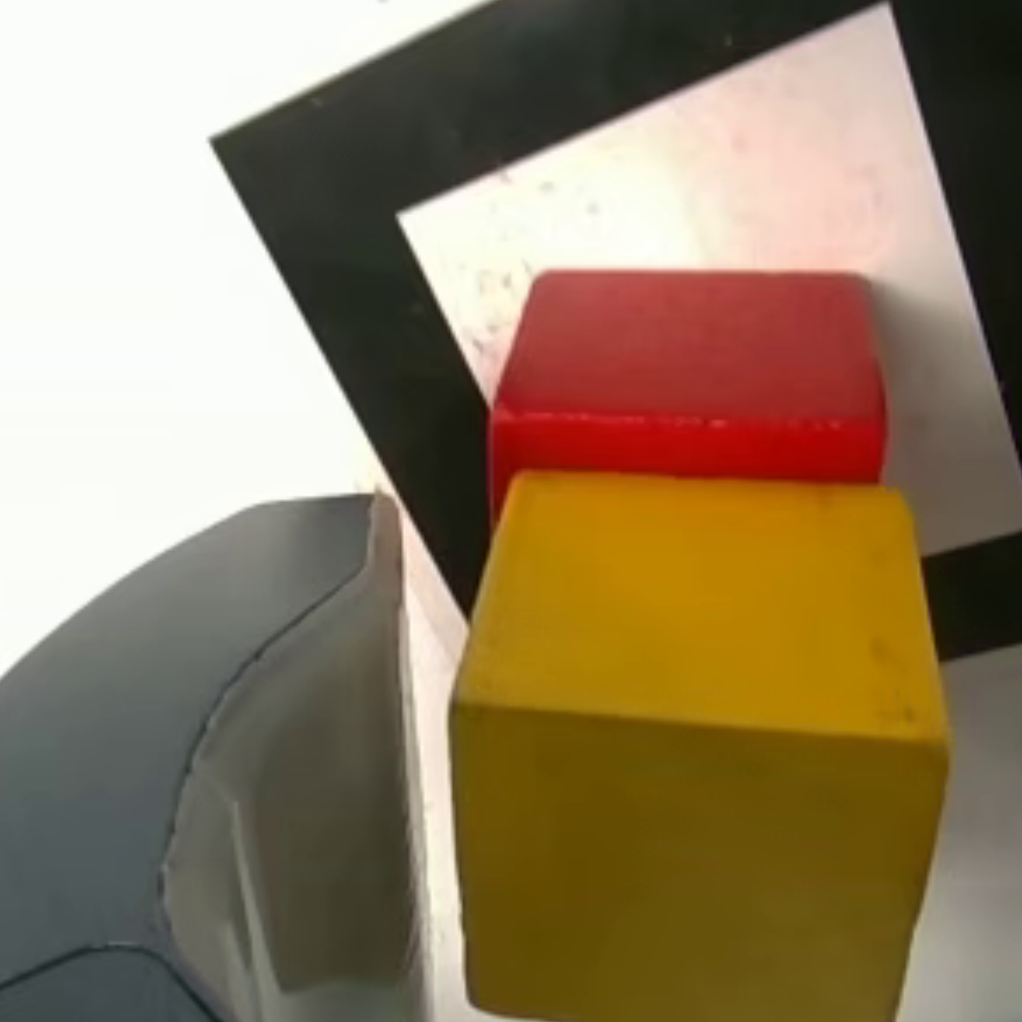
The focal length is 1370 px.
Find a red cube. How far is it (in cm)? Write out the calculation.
Pixel: (694, 372)
Edges: (496, 393), (880, 364)
Span in the image = √((880 - 496)² + (393 - 364)²) = 385 px
Actual span ≈ 4.1 cm
Depth = focal length · actual span / span in the image = 1370 · 4.1 / 385 = 14.6 cm
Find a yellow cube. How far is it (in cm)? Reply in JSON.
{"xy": [701, 757], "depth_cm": 11.0}
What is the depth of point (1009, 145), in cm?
15.4
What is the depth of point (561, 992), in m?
0.126
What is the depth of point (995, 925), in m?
0.221
